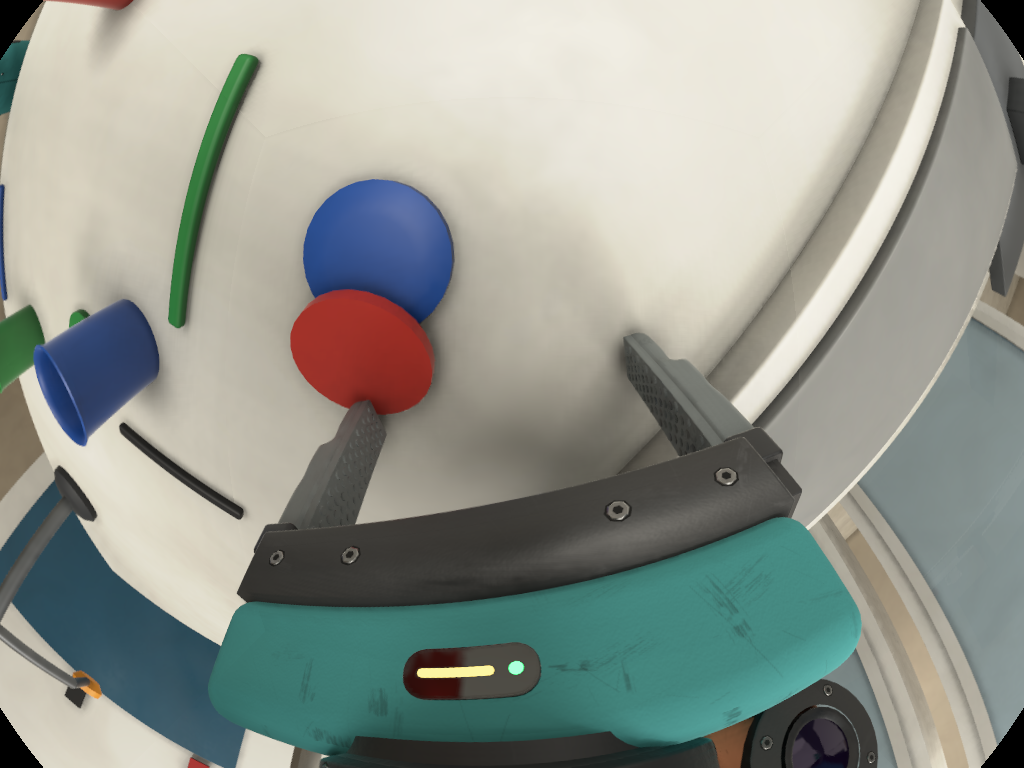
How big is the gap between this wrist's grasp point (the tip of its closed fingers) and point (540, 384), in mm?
20

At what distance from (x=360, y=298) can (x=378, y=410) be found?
58 millimetres

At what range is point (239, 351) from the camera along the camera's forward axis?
0.15m

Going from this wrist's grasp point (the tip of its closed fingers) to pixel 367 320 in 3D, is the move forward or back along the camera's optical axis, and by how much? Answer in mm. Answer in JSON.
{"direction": "back", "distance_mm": 31}

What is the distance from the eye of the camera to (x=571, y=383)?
0.519ft

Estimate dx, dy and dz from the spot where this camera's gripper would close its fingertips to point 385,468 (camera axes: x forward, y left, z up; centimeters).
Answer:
(3.2, 6.2, -4.4)

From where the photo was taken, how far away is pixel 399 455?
0.18 m

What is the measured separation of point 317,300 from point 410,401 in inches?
2.28

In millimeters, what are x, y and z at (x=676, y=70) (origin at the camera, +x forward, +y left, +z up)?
(91, -62, 118)

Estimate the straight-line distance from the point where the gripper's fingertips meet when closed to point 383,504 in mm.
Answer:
109

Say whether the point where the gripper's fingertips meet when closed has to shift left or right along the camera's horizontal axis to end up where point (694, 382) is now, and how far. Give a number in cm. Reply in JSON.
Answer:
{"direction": "right", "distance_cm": 6.2}

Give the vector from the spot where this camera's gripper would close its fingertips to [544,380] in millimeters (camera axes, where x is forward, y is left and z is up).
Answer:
(5, -20, 3)

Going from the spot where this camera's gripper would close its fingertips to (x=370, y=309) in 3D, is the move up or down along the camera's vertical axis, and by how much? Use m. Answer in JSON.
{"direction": "up", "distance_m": 0.028}

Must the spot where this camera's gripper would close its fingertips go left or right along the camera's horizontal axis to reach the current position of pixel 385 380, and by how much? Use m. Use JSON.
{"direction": "left", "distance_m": 0.045}

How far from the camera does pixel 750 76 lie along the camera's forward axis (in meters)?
0.09

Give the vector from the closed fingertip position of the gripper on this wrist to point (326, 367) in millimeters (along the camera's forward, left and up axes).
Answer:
(-14, 71, 9)

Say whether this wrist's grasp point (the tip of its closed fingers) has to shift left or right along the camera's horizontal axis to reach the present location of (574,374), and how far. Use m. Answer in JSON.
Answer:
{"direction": "right", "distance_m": 0.033}

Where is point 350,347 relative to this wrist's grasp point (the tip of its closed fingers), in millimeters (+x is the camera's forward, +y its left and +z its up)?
(-22, 56, 16)

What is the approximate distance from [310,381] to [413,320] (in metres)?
0.06

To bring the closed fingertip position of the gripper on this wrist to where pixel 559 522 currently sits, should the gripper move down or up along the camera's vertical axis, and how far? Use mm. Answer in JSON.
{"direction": "down", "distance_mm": 22}
